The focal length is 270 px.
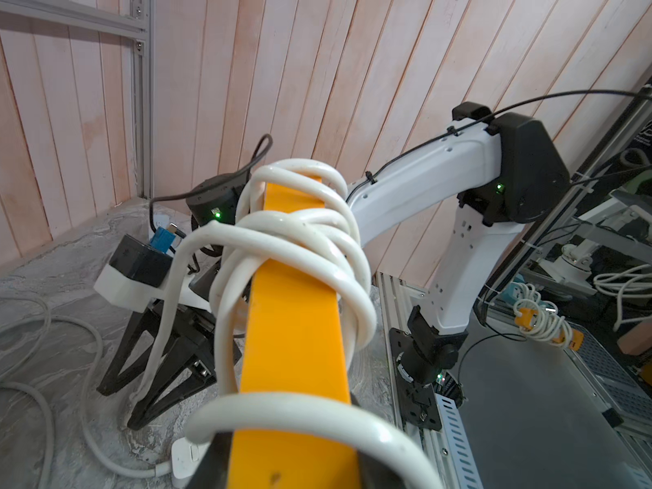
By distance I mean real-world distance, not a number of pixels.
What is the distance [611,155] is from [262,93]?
2.434 ft

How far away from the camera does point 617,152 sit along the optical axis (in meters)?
0.630

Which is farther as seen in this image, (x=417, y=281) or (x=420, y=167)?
(x=417, y=281)

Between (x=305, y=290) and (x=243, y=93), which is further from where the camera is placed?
(x=243, y=93)

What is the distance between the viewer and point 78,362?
34.2 centimetres

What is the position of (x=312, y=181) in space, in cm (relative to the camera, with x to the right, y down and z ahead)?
(-0.7, -2.7, 12.7)

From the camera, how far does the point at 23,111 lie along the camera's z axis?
1.308 ft

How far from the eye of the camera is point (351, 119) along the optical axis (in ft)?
2.169

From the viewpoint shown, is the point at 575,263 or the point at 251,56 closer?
the point at 251,56

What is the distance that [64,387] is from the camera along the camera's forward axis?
315 mm

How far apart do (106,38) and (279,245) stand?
2.359 feet

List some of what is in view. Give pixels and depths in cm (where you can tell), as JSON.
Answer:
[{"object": "strip", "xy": [295, 331], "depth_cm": 8.3}, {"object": "cord", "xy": [290, 237]}]

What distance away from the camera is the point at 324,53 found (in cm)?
60.5

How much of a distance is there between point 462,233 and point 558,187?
105 mm

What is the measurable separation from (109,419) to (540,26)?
935 millimetres

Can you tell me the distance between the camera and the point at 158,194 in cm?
74.9

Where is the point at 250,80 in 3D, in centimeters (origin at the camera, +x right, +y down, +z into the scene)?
(-17.8, -35.6, 62.7)

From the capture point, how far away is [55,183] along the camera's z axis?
1.584 ft
